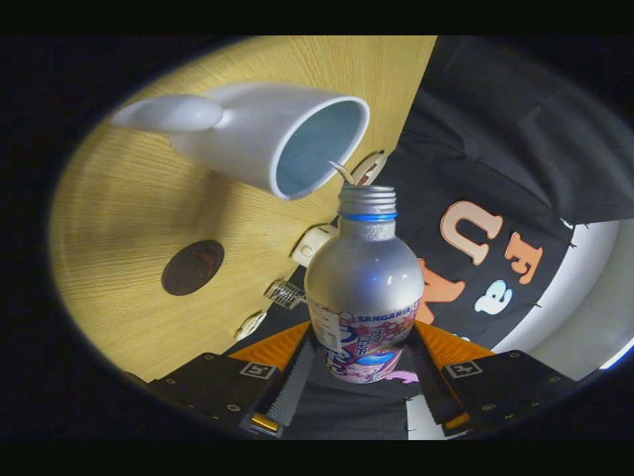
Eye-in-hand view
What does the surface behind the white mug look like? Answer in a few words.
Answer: Light wood grain
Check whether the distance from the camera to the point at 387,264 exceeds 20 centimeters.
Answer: Nope.
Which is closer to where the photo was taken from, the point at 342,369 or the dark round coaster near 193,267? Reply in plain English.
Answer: The point at 342,369, I think.
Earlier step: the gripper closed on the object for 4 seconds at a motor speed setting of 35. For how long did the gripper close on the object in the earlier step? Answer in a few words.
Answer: 4 seconds
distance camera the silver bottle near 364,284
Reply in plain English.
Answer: The depth is 9.3 centimeters.
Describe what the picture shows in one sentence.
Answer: A gripper holds an open silver bottle with a colorful label near the mouth of a white mug, with a light wood-grain surface on one side and black cloth with colorful letters on the other.
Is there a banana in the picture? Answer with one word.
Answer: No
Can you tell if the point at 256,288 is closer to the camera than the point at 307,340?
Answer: Nope.
